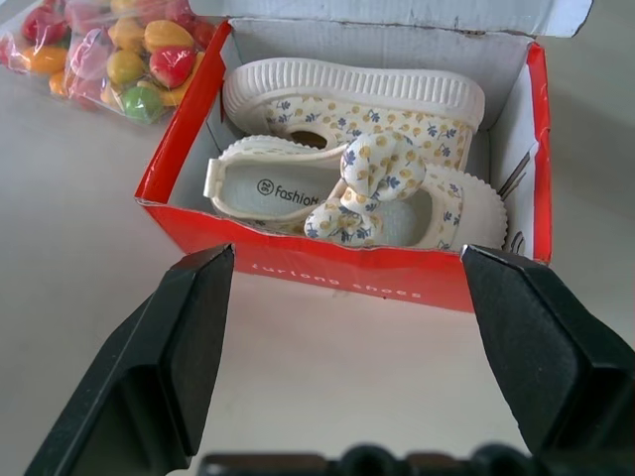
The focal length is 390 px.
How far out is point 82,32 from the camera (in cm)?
32.0

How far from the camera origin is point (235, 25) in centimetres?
24.9

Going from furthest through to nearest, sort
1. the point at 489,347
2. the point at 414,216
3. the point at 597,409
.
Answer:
the point at 414,216
the point at 489,347
the point at 597,409

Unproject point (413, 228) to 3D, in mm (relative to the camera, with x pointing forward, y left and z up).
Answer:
(211, -53, 6)

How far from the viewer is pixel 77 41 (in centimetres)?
32.2

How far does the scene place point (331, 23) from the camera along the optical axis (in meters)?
0.235

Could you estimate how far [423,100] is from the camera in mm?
223

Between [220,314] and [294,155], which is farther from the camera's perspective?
[294,155]

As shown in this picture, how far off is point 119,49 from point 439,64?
24.5cm

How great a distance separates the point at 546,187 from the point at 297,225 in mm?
125

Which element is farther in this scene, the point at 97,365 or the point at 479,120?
the point at 479,120

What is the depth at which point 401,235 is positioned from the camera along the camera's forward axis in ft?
0.685

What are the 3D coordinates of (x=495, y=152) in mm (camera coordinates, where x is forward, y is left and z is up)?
(269, -125, 60)

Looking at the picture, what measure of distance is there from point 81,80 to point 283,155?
21.9cm

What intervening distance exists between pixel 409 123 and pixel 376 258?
0.307 ft

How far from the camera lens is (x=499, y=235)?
21.3cm

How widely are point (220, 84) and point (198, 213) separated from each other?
0.356 ft

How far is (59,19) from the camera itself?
1.090 feet

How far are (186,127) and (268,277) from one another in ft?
0.341

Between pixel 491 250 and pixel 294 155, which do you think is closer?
pixel 491 250

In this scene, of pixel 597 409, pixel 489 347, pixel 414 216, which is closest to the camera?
pixel 597 409

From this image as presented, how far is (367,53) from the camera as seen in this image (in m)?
0.244

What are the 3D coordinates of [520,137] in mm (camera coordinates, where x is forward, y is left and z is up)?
(225, -119, 59)
